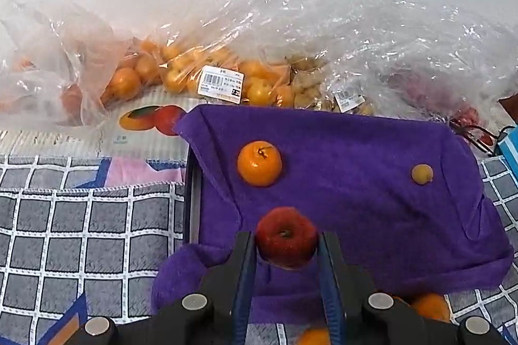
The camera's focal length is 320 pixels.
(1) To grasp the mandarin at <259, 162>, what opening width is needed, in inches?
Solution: 1.7 in.
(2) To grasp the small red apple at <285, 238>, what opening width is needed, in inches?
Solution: 0.9 in.
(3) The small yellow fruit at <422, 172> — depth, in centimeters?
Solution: 35.0 cm.
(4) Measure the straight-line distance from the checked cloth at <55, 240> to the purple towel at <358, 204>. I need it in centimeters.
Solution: 29.9 cm.
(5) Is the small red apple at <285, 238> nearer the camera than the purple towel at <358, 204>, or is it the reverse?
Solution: The small red apple.
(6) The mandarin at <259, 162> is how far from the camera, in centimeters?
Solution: 29.4 cm.
